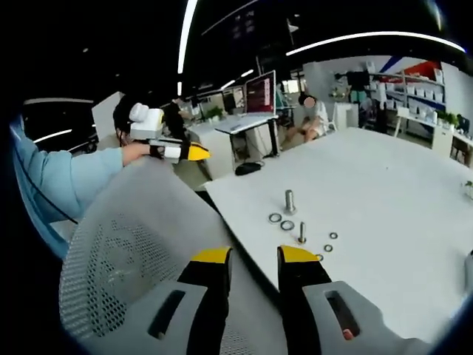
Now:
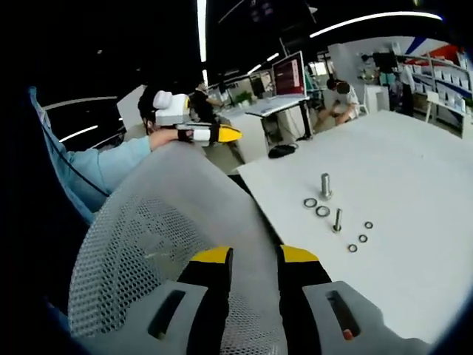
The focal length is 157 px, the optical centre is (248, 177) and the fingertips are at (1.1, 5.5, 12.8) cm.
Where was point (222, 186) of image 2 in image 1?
[190, 202]
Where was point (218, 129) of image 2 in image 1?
[188, 147]
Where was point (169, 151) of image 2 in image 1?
[141, 166]
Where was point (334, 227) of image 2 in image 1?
[299, 239]
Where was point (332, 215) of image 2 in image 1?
[296, 228]
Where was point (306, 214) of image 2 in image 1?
[271, 228]
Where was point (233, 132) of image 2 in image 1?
[202, 151]
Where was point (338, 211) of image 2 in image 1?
[302, 225]
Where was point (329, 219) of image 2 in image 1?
[294, 232]
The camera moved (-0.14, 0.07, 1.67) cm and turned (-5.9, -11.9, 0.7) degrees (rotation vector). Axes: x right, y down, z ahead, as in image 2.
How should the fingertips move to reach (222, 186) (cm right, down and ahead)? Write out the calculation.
Match in image 1: (190, 202)
Lens distortion: small
Without the rotation = (190, 202) rotated by (5.9, 11.9, -0.7) degrees = (226, 185)
Shift in x = 226 - 222 = 4 px, too small to triangulate
Depth by eye ~ 36.0 cm
Right of the camera = (x - centre x) * depth / focal length = (222 - 248) * 36.0 / 157 = -6.0 cm
Down from the camera = (y - centre y) * depth / focal length = (186 - 177) * 36.0 / 157 = 2.1 cm
Offset = (right, down, depth) - fingertips = (-6.0, 2.1, 36.0) - (1.1, 5.5, 12.8) = (-7.1, -3.4, 23.2) cm
Between the fingers? no
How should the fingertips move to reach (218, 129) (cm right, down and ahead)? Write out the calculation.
Match in image 1: (188, 147)
Lens distortion: small
Without the rotation = (188, 147) rotated by (5.9, 11.9, -0.7) degrees = (222, 132)
Shift in x = 222 - 218 = 4 px, too small to triangulate
Depth by eye ~ 30.5 cm
Right of the camera ~ -6.1 cm
Down from the camera ~ -9.9 cm
Offset = (right, down, depth) - fingertips = (-6.1, -9.9, 30.5) - (1.1, 5.5, 12.8) = (-7.2, -15.4, 17.7) cm
Between the fingers? no
